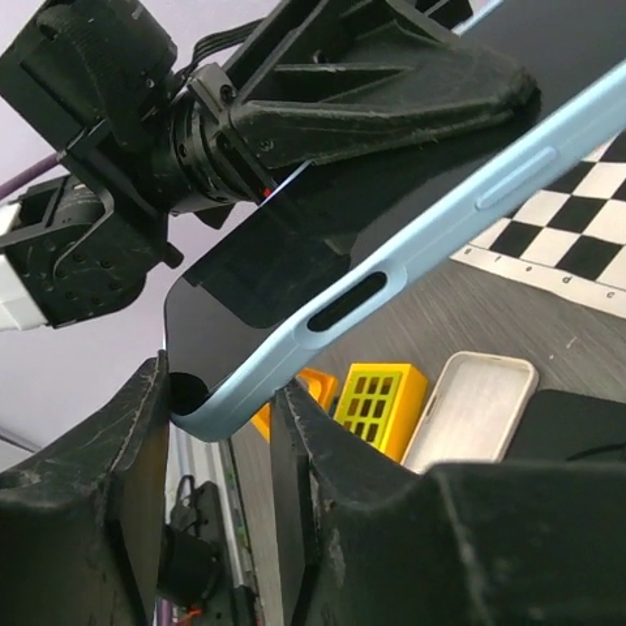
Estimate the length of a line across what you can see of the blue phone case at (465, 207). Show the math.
True size ≈ 1.1 cm
Edge pixels: (452, 190), (483, 230)
Size in pixels = √((483 - 452)² + (230 - 190)²) = 51 px
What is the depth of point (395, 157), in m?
0.15
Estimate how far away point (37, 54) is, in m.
0.23
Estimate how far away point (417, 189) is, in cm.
12.7
